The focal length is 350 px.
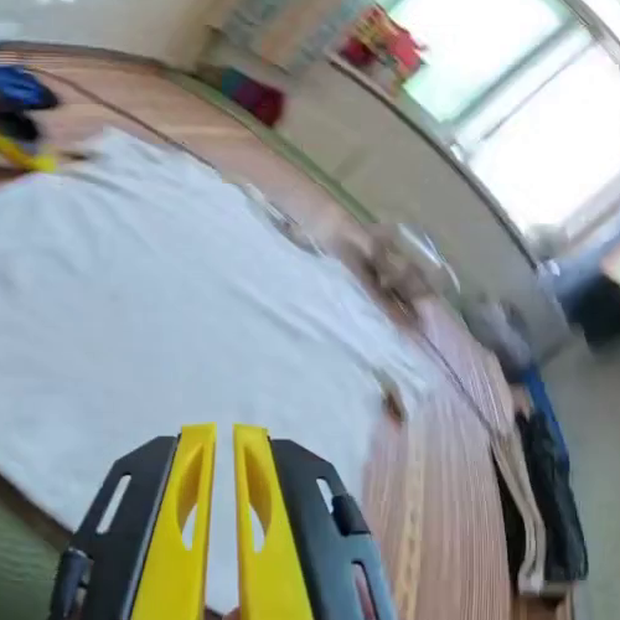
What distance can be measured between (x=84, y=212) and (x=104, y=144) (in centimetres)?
31.4

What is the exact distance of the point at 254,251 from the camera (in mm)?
619

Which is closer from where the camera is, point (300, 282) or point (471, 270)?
point (300, 282)

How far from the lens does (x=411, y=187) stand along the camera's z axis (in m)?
1.93

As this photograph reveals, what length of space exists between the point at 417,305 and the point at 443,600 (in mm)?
1018

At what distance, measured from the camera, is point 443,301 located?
175.5 cm

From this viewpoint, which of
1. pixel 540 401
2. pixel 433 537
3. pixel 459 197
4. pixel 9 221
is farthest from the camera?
pixel 459 197

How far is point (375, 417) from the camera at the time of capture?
52.9 cm

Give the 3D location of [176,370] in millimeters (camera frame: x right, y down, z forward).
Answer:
(-136, 57, 339)

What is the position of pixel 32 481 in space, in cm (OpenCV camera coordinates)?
(-20.3, 11.3, 17.8)

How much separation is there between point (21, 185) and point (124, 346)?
0.29 m

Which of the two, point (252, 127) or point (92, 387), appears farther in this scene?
point (252, 127)

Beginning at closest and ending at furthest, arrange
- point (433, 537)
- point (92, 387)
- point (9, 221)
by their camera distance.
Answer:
point (92, 387) → point (9, 221) → point (433, 537)

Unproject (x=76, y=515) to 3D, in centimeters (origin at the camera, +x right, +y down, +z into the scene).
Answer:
(-16.7, 13.9, 17.9)

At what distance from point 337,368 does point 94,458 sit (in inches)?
15.23

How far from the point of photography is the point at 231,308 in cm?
46.5

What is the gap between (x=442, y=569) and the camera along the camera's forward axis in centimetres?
40.9

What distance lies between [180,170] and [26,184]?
338 millimetres

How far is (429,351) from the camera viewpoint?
3.245 ft

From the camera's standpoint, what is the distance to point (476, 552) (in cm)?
50.8

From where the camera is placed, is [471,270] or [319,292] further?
[471,270]

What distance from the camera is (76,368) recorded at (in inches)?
10.37

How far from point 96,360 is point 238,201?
52.9 cm
